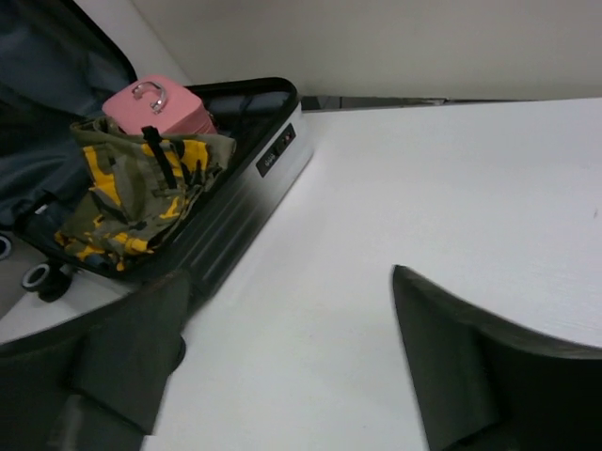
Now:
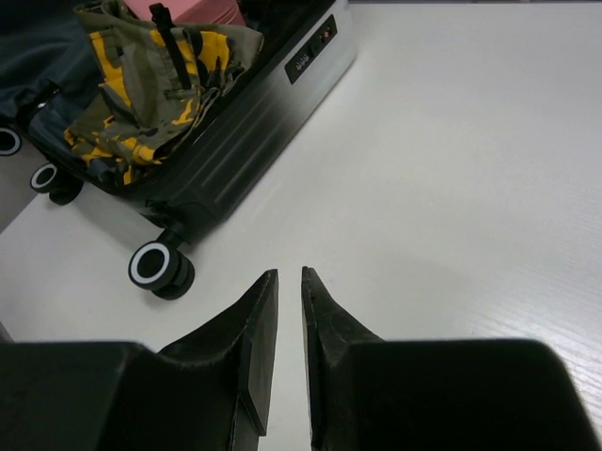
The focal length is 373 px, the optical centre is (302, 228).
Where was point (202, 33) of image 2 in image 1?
[184, 141]
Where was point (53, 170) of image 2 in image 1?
[44, 269]
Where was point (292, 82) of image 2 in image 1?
[262, 176]
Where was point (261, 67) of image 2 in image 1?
[236, 166]
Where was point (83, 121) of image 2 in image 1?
[73, 223]
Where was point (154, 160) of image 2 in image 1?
[147, 249]
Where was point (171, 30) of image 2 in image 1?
[160, 144]
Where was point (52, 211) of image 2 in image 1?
[40, 309]
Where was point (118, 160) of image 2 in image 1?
[110, 254]
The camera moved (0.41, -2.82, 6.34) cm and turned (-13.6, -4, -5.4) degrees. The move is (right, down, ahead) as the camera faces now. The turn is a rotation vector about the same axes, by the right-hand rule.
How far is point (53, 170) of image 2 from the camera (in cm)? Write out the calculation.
In image 1: (44, 269)
Lens distortion: small
Without the rotation = (44, 269) rotated by (13.6, 4, 5.4) degrees = (80, 158)
Disparity in x = 80 - 53 = 27 px
Pixels from centre = 80 - 302 = -222 px
Depth = (focal length * move right - pixels from centre * move ahead) / disparity = (373 * 0.41 - (-222) * 6.34) / 27 = (152.93 - (-1407.48)) / 27 = 1560.41 / 27 = 57.8 cm
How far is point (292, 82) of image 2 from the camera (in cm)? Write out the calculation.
In image 1: (262, 176)
Lens distortion: small
Without the rotation = (262, 176) rotated by (13.6, 4, 5.4) degrees = (296, 79)
Disparity in x = 296 - 292 = 4 px, too small to triangulate
Depth: about 42.7 cm
